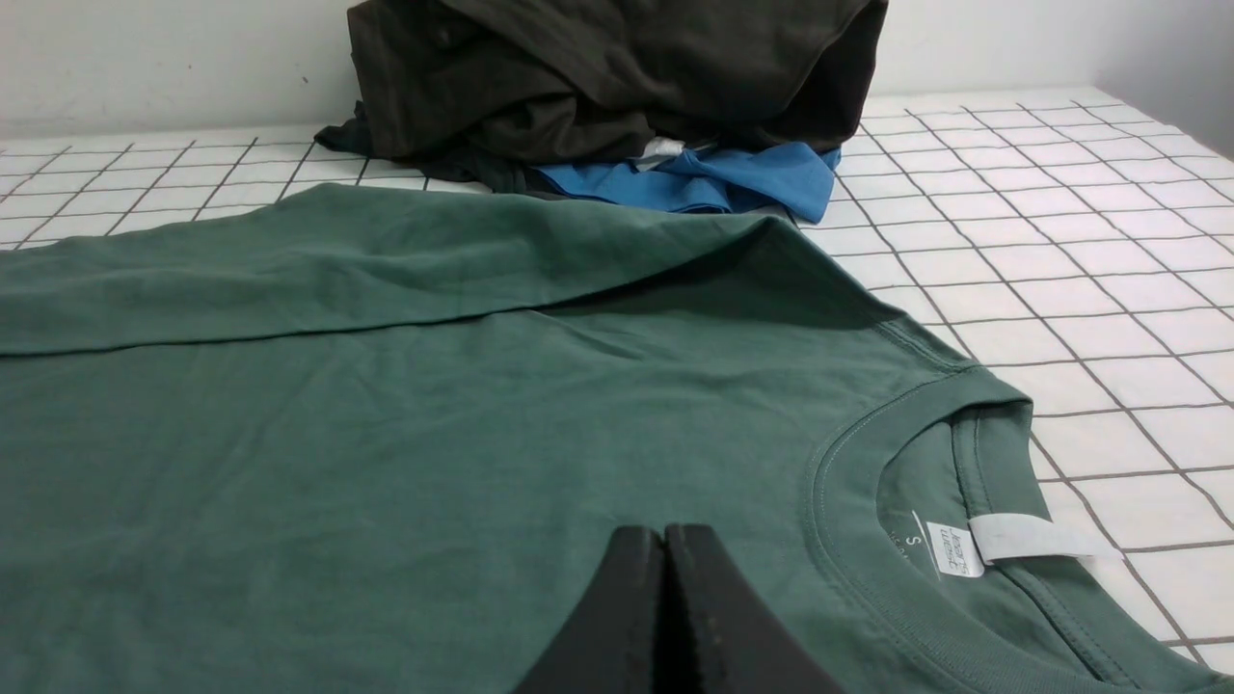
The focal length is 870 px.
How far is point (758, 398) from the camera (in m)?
0.398
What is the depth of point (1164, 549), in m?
0.314
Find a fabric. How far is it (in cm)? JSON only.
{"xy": [721, 179], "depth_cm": 55.9}
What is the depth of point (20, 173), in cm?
65.3
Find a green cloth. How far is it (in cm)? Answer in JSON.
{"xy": [358, 391], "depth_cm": 41.1}
